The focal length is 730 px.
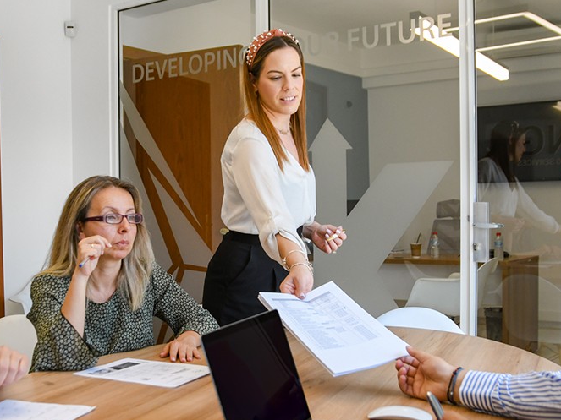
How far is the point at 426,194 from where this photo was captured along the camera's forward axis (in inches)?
154

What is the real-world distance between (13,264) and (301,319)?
3727 millimetres

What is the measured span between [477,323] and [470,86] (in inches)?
47.7

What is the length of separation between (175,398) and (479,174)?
8.47ft

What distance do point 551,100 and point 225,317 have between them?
204 centimetres

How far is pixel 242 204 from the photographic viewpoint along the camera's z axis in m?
2.55

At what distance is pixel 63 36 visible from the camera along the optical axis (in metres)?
5.40

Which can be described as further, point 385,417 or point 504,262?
point 504,262

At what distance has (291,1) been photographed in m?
4.41

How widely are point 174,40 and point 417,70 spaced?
6.00 ft

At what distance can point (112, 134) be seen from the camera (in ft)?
17.1

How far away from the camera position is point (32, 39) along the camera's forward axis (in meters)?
5.18

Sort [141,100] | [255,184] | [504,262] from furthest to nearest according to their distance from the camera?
[141,100], [504,262], [255,184]

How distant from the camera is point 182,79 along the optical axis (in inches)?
193

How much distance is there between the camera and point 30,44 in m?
5.17

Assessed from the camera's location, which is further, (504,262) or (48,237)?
(48,237)

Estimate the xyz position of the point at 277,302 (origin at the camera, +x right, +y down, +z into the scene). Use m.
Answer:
(-0.01, 0.24, 1.93)

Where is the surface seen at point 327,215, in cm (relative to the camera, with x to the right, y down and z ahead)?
(27, 4, 424)

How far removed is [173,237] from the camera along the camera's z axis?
492 cm

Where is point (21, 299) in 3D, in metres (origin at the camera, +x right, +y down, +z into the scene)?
(-1.76, 0.61, 4.85)

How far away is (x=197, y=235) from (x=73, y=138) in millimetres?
1382

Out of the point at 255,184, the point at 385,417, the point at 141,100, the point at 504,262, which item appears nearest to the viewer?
the point at 385,417

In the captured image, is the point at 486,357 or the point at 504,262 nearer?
the point at 486,357
